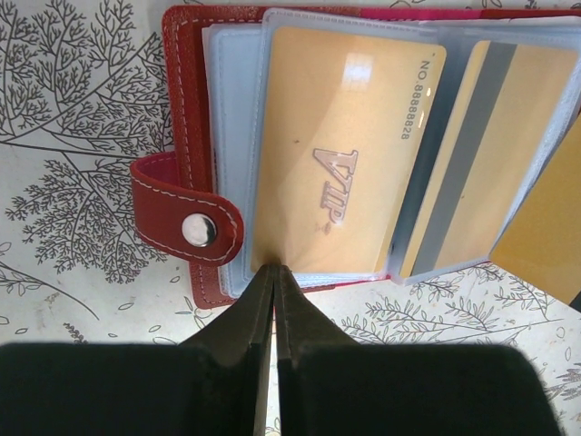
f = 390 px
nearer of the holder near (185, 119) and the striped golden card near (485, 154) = the holder
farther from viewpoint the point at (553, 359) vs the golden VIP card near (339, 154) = the point at (553, 359)
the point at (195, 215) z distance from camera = 0.10 metres
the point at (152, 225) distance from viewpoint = 0.11 metres
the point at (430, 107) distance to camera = 0.13 metres
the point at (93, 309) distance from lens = 0.14 metres
